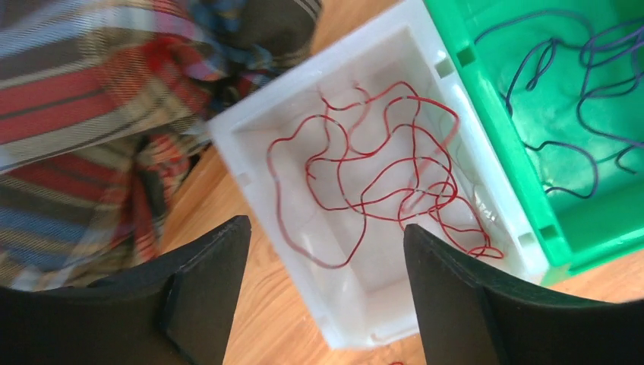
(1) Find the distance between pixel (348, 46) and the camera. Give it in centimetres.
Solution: 15.2
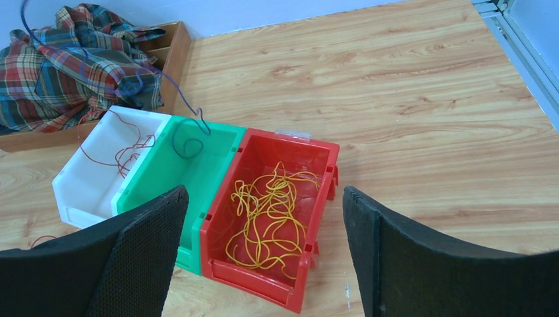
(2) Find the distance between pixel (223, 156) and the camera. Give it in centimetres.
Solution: 44.1
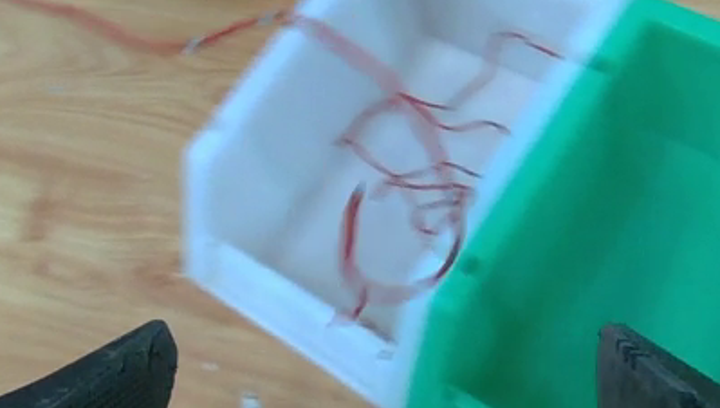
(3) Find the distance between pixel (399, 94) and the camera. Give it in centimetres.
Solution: 38.9
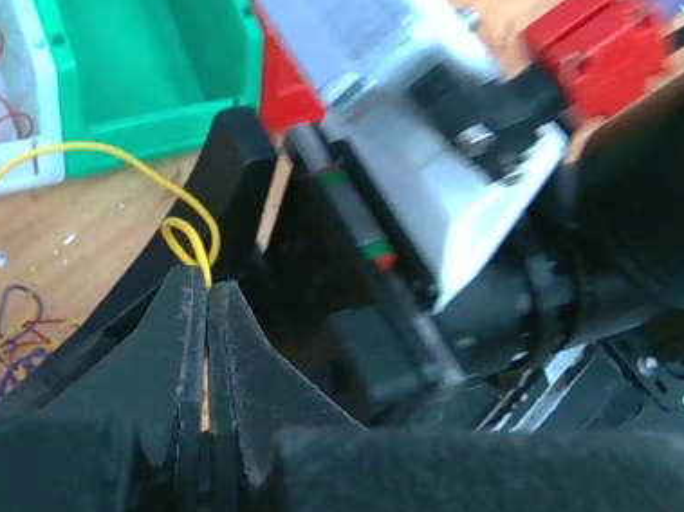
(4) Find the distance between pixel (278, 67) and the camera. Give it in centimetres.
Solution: 45.5
